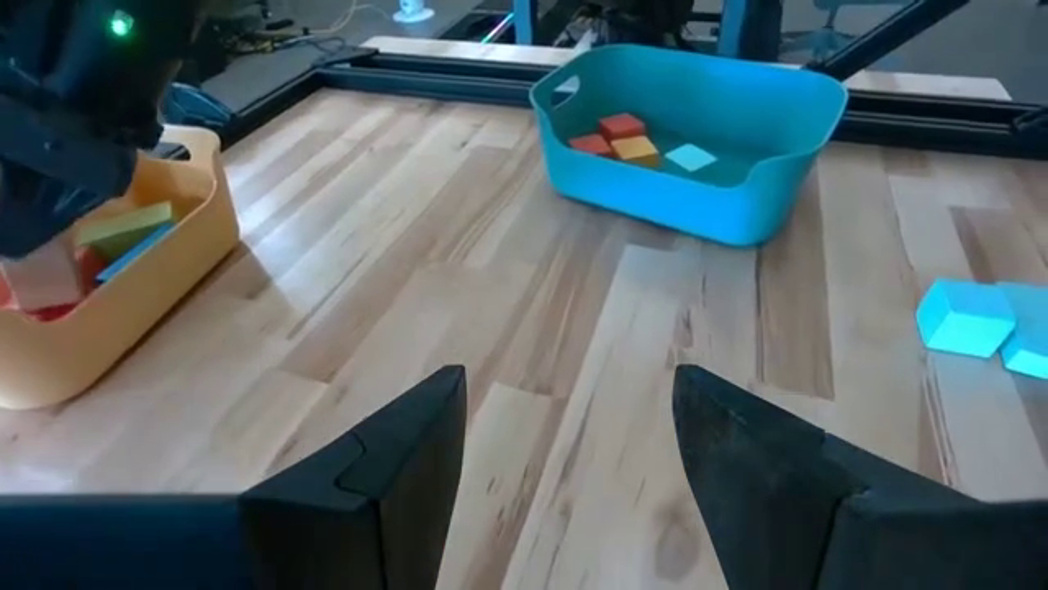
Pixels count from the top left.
Prompt: The teal tray at pixel <758, 112>: how wide? In cm, please. Return JSON.
Response: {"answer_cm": 18}

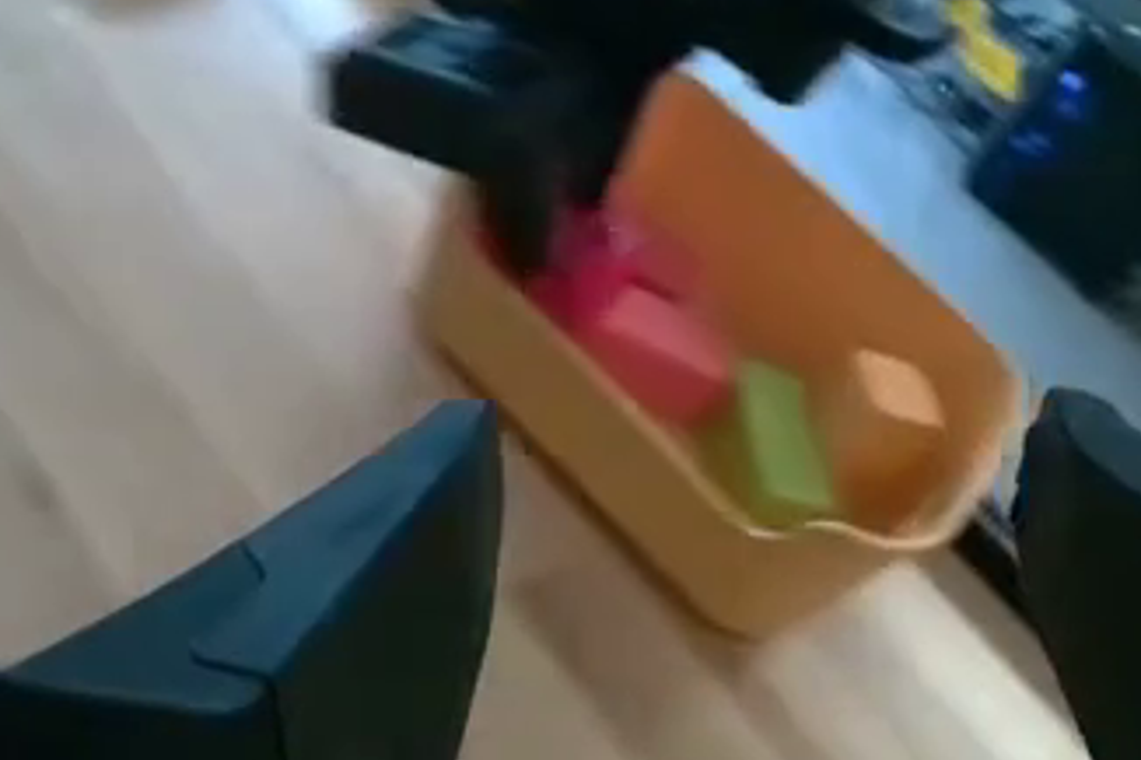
Prompt: The yellow-orange block at pixel <883, 404>: how wide? In cm, please. Return JSON.
Response: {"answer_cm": 4}

